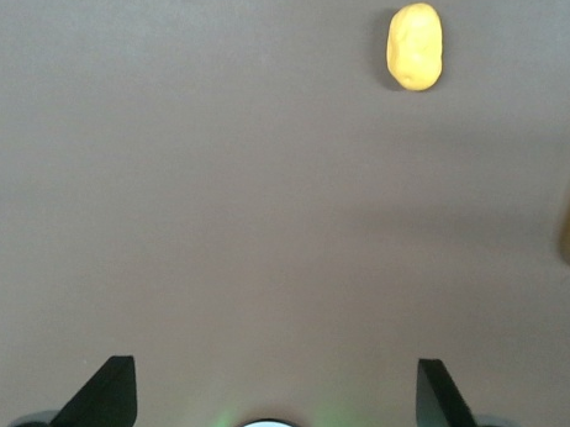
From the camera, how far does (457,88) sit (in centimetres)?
56.2

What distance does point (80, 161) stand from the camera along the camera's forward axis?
632mm

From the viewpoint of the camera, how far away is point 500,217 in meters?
0.602

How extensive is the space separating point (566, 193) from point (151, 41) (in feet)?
1.798

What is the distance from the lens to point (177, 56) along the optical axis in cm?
58.2

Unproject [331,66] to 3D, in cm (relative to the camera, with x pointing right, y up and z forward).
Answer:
(5.6, 17.7, 56.9)

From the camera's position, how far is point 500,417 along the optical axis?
2.253 ft

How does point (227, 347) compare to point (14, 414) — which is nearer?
point (227, 347)

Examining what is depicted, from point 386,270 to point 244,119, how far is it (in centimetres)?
27.2

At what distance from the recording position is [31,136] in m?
0.629

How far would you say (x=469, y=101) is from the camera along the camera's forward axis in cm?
56.6

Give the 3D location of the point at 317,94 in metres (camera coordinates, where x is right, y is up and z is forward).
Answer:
(0.040, 0.145, 0.580)

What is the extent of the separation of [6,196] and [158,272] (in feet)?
0.739

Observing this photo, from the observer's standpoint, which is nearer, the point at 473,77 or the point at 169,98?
the point at 473,77

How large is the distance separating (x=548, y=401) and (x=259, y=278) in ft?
1.489

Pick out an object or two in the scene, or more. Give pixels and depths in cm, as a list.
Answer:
- potato [416,47]: 50.7 cm

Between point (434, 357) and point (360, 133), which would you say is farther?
point (434, 357)

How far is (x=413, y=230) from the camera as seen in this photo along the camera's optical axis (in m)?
0.617
